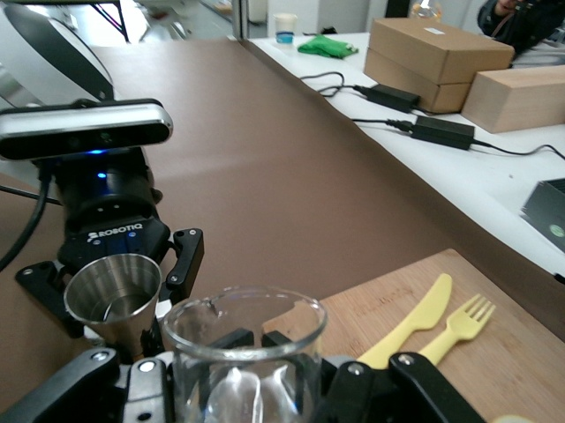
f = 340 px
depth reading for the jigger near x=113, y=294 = 19.6 cm.
